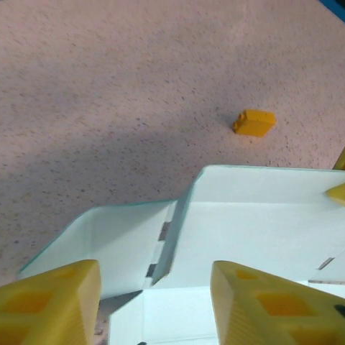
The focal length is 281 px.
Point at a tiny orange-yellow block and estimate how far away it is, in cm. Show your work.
Pixel: (254, 122)
Opposite edges: (235, 120), (274, 125)
Size in pixels = √((274 - 235)² + (125 - 120)²) = 39 px
Physical size ≈ 4.6 cm
Depth = focal length · physical size / size in pixels = 281 · 4.6 / 39 = 33.1 cm
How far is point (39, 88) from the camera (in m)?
0.324
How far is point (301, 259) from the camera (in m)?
0.208
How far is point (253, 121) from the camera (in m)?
0.331
